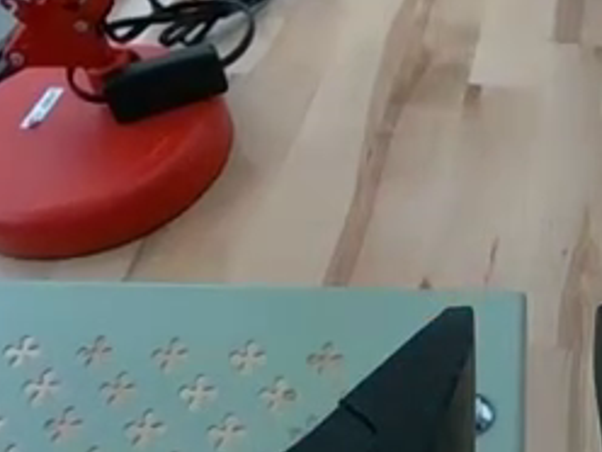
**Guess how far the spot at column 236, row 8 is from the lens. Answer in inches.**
about 19.9 in

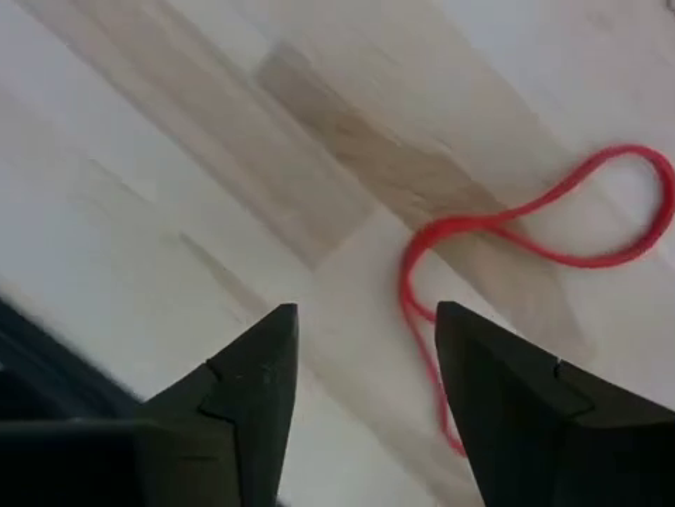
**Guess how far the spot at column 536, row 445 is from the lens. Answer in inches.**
about 2.6 in

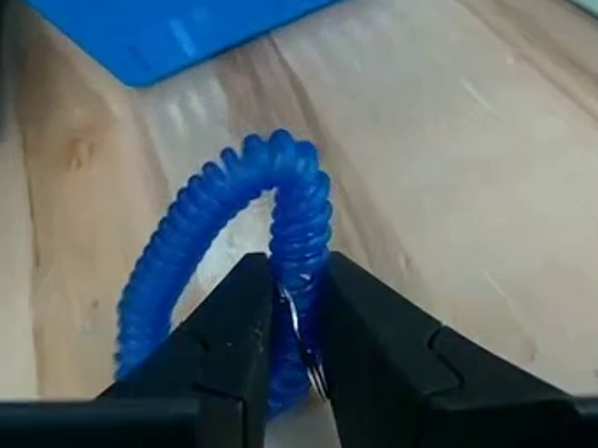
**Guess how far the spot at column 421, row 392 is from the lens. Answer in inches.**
about 2.5 in

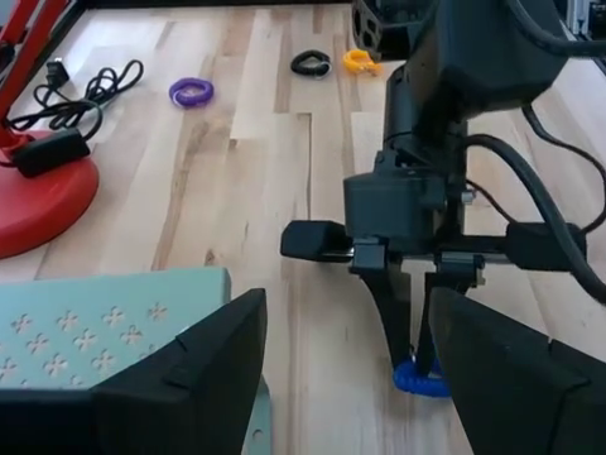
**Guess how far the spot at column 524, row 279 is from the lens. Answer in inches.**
about 12.5 in

